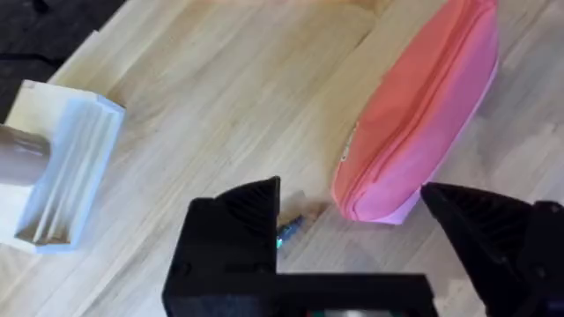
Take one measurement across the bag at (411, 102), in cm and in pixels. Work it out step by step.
True span ≈ 8.1 cm
Edge pixels: (382, 83), (458, 133)
Span in the image = sqrt((458 - 382)^2 + (133 - 83)^2) = 91 px
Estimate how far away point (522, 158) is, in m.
0.31
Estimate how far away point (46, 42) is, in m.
1.68
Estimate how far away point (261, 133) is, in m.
0.37
